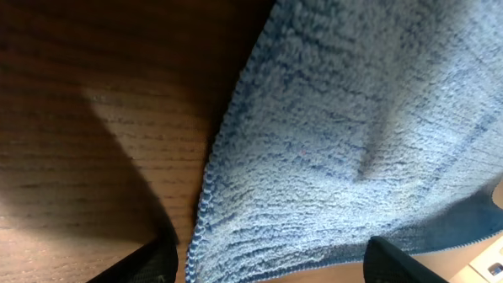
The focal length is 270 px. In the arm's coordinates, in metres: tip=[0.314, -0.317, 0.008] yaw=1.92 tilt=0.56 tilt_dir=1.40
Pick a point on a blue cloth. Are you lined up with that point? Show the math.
Blue cloth: pixel (378, 123)
Where the gripper would land: (250, 223)
Gap right in the image: about 0.052 m
Gap up in the image: about 0.031 m
Image right, in the arm's axes = (cos(yaw), sin(yaw)) = (cos(1.92), sin(1.92)) = (-0.342, 0.940)
Image up, in the arm's axes = (-sin(yaw), cos(yaw)) = (-0.940, -0.342)
Move = gap right * image right + gap up * image up = 0.052 * (-0.342, 0.940) + 0.031 * (-0.940, -0.342) = (-0.047, 0.038) m
Target = tip + move = (0.314, -0.317) + (-0.047, 0.038) = (0.267, -0.279) m
Length of the move = sqrt((-0.047)^2 + 0.038^2) = 0.060 m
Lined up (within 0.02 m)? 0.060 >= 0.02, so no
